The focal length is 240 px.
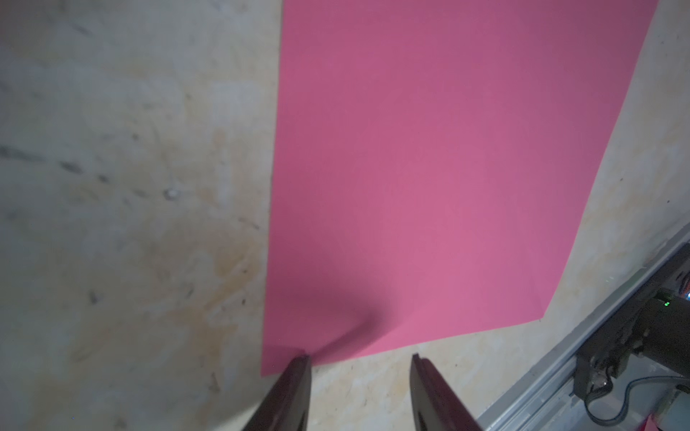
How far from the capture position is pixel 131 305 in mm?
64

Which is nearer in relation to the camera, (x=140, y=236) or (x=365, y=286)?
(x=140, y=236)

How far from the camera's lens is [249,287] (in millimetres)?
76

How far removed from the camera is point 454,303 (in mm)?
122

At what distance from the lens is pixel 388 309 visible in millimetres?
104

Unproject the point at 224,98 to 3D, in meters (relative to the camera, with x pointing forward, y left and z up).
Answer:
(0.060, 0.032, 0.030)

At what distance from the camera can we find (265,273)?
77mm

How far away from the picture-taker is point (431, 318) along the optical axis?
118mm

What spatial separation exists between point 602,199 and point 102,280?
0.252m

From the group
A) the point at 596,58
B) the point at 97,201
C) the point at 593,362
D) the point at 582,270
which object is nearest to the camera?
the point at 97,201

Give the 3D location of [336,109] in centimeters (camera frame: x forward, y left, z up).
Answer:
(7.2, 0.4, 3.2)

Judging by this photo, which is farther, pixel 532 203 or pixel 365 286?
pixel 532 203

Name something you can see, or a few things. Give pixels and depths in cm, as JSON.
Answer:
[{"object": "paper", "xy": [448, 168], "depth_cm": 9.5}]

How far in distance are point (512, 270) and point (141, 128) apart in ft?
0.550

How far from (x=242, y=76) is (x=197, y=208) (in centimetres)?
3.4

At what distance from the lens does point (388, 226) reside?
0.301 ft

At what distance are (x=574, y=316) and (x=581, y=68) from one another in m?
0.179

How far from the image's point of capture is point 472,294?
12.7 centimetres
